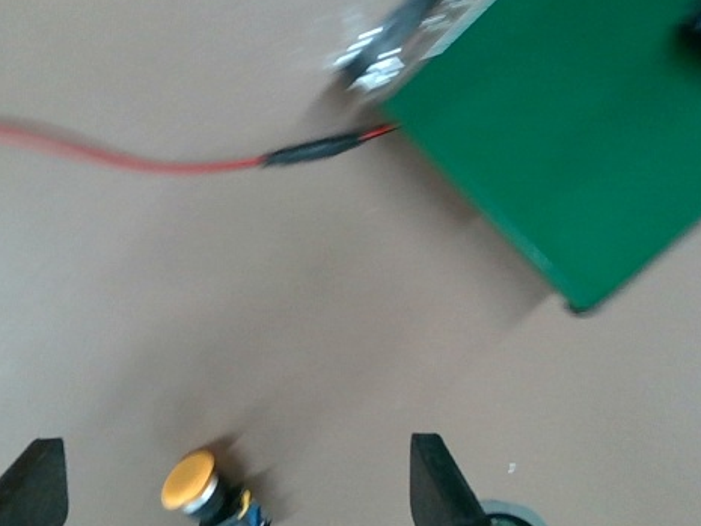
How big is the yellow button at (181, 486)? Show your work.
True span ≈ 4.3 cm
Opposite edges: (163, 505), (213, 455)
Span in pixels = √((213 - 163)² + (505 - 455)²) = 71 px
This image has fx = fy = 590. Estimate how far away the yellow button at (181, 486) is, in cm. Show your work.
Depth = focal length · true span / span in pixels = 590 · 4.3 / 71 = 35.7 cm
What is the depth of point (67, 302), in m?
0.364
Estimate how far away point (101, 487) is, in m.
0.399
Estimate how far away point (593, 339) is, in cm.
37.2
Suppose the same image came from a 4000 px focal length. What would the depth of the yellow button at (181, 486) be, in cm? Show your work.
Depth = focal length · true span / span in pixels = 4000 · 4.3 / 71 = 242.3 cm
